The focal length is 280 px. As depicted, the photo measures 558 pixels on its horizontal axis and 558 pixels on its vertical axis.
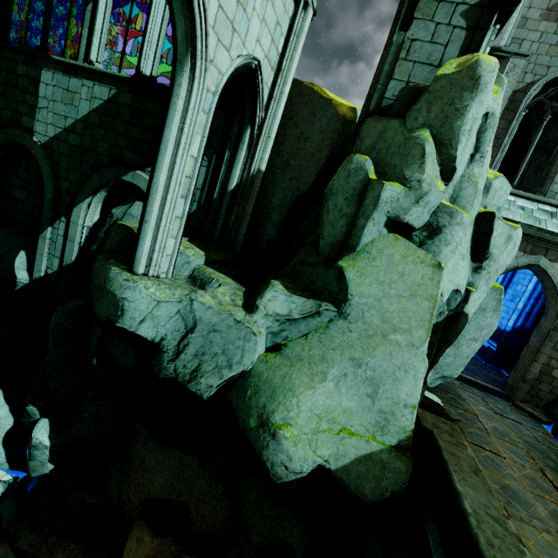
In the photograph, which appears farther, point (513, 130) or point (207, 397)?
point (513, 130)

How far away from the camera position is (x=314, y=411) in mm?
4805

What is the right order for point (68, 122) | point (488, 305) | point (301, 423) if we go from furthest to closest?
1. point (68, 122)
2. point (488, 305)
3. point (301, 423)

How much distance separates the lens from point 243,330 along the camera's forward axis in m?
5.29

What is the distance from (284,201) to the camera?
8.24 meters

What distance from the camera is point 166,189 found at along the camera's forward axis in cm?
532

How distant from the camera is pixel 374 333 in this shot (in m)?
4.93

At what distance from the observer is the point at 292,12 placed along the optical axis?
7.04 m

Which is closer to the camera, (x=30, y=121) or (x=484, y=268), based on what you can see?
(x=484, y=268)

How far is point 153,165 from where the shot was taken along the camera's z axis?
5.30 m

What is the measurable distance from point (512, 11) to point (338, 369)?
8.14 meters

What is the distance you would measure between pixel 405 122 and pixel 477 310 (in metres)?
6.02

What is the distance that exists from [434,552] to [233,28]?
31.3 ft

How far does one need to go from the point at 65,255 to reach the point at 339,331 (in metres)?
10.2

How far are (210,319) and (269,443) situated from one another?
7.93 feet

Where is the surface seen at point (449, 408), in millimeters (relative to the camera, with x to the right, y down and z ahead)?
(5288, 4017, 8656)

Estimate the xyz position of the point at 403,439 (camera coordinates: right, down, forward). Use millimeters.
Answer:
(2087, 2703, 4688)

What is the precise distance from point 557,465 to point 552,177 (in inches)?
376

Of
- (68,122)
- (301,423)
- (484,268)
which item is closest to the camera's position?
(301,423)

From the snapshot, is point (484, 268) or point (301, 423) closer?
point (301, 423)

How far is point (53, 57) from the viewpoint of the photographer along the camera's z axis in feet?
29.7

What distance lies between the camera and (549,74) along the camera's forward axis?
9.93 metres

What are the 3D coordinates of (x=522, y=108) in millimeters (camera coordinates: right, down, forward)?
(8987, -6286, 10289)
